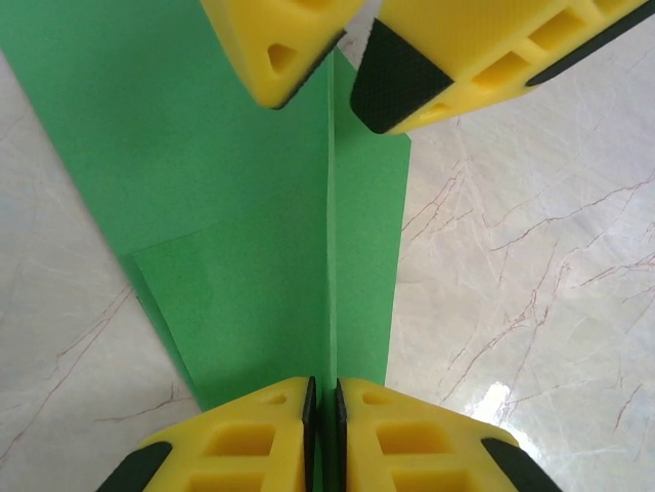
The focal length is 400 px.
Sideways move to line up with the sheet at (x=255, y=205), please. Give it in metres. Number only. Count right as positive.
-0.019
Vertical misalignment, gripper frame, to the sheet at (x=255, y=205): how much and which way (metres)? Number only. Count up as positive.
0.033
Tell me the distance from the viewpoint to the sheet at (x=255, y=205). Give it in metres. Number only.
0.114
